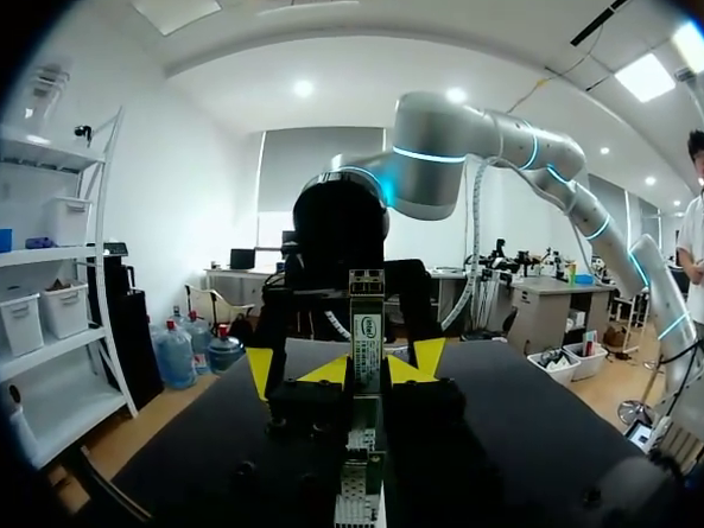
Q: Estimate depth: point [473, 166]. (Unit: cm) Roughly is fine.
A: I'd estimate 279 cm.
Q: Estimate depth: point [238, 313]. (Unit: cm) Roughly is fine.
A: I'd estimate 198 cm.
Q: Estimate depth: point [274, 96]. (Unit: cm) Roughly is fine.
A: I'd estimate 213 cm.
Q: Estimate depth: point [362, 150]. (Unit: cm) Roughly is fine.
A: I'd estimate 293 cm.
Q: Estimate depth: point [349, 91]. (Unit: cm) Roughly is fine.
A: I'd estimate 210 cm.
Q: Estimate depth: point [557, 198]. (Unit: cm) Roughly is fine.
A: I'd estimate 41 cm.
